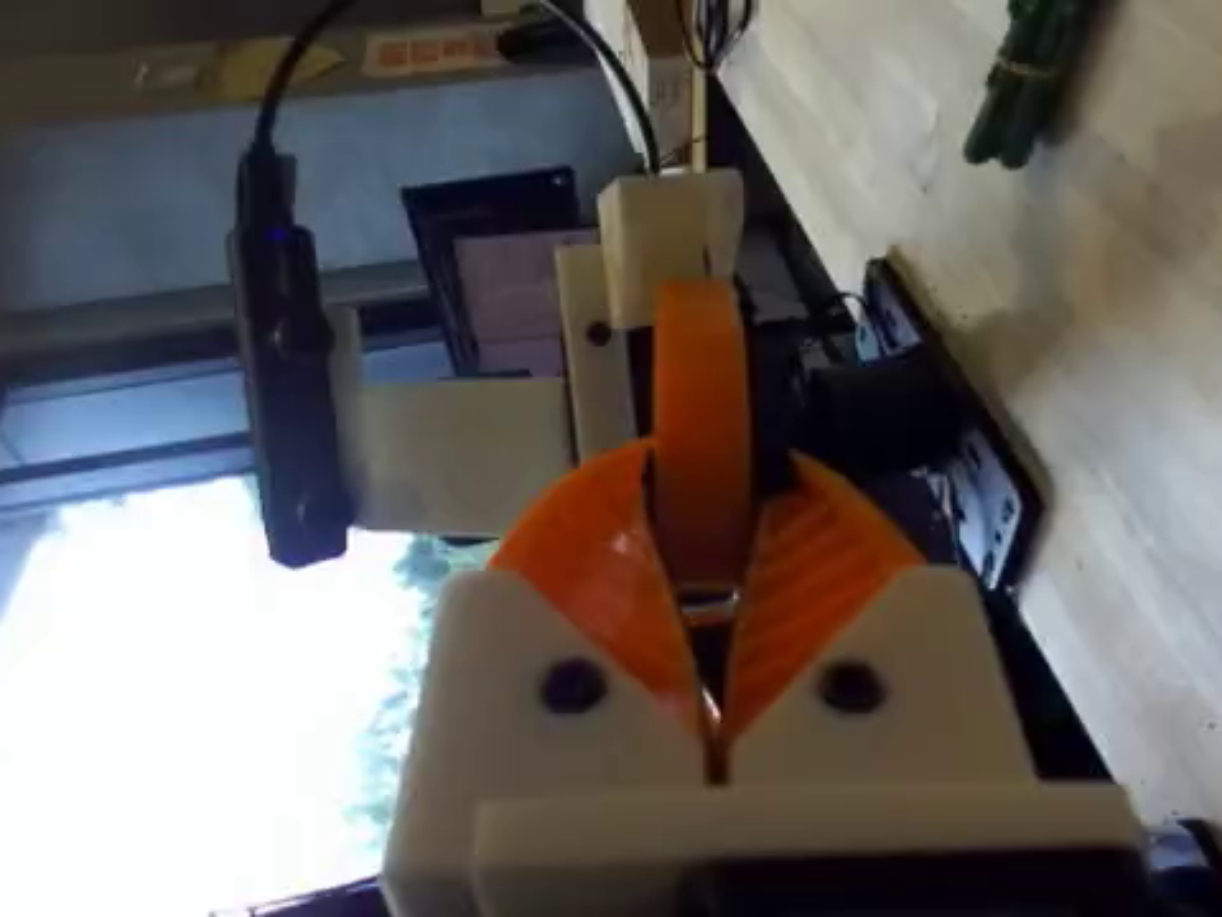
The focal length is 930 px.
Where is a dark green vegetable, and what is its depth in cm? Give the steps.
Position in the image: (1027, 75)
Edges: (990, 69), (1065, 92)
Span in pixels = √((1065 - 990)² + (92 - 69)²) = 78 px
Actual span ≈ 3.0 cm
Distance from the camera = focal length · actual span / span in pixels = 930 · 3.0 / 78 = 35.8 cm
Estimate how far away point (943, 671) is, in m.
0.13
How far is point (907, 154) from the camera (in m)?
0.49
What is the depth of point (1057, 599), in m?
0.41
